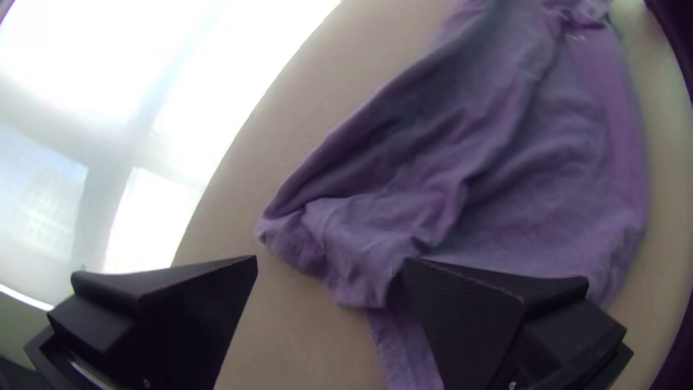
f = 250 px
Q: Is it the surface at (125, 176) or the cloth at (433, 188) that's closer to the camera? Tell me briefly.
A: Going with the cloth at (433, 188).
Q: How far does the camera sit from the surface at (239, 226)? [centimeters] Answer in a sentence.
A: I'd say 31.6 centimetres.
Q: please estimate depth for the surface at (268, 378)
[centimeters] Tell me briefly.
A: Roughly 21.1 centimetres.
